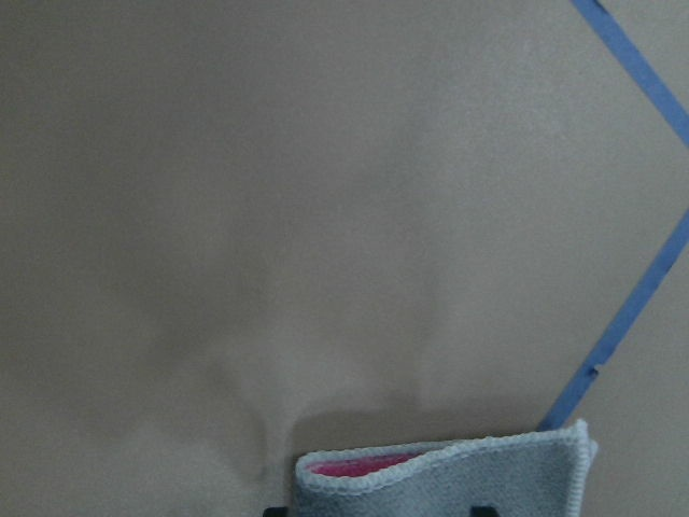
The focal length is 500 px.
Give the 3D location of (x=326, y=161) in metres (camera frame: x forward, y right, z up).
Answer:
(0.168, -0.006, 0.034)

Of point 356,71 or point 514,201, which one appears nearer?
point 356,71

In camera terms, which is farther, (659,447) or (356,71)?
(659,447)

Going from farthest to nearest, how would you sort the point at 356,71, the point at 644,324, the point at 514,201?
the point at 644,324 → the point at 514,201 → the point at 356,71

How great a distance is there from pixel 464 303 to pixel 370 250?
4.3 cm

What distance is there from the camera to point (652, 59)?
0.668ft

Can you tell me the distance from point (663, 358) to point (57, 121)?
25.1 centimetres

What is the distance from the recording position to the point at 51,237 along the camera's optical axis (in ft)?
0.483

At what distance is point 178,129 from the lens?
0.154 meters

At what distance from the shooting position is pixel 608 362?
0.212m

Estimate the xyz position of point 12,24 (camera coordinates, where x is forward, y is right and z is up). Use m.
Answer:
(0.138, -0.093, 0.066)

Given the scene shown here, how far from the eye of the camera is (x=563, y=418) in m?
0.208

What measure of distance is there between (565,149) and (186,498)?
0.617 feet

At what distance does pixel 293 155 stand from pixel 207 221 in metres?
0.035

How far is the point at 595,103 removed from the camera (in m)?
0.198

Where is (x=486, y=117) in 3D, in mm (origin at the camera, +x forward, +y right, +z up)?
(184, 52, 53)

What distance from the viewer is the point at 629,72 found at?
20.1 cm

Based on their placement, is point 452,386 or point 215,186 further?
point 452,386

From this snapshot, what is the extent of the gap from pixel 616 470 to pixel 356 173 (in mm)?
175

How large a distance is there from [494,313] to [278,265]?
0.284 feet

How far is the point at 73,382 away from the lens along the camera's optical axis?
15.3 cm

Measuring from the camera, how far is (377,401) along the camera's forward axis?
18.3 cm

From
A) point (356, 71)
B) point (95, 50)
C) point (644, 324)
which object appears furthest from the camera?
point (644, 324)
